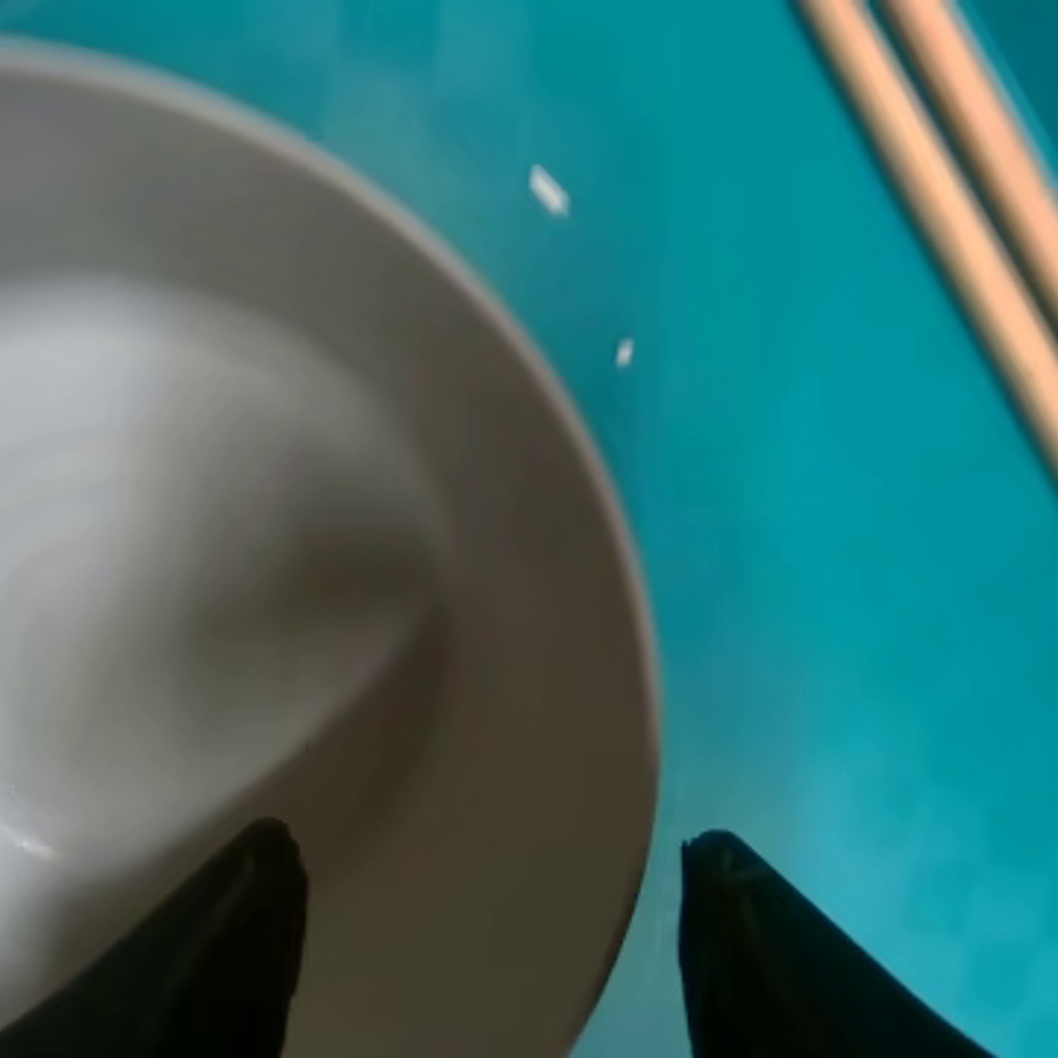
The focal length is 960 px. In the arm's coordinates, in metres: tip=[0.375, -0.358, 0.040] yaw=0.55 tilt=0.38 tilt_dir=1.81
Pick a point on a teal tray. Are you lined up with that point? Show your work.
Teal tray: pixel (927, 733)
Spot straight below the gripper: (462, 773)
Error right in the picture ≈ 0.074 m
Error up in the picture ≈ -0.001 m
Picture right, in the arm's axes = (cos(yaw), sin(yaw)) = (cos(0.55), sin(0.55)) = (0.853, 0.523)
Picture up, in the arm's axes = (-sin(yaw), cos(yaw)) = (-0.523, 0.853)
Move = error right × picture right + error up × picture up = 0.074 × (0.853, 0.523) + (-0.001) × (-0.523, 0.853) = (0.064, 0.038) m
Goal = tip + move = (0.375, -0.358) + (0.064, 0.038) = (0.439, -0.320) m
Length of the move = √(0.064² + 0.038²) = 0.074 m
Lined up (within 0.02 m)? 0.074 ≥ 0.02, so no
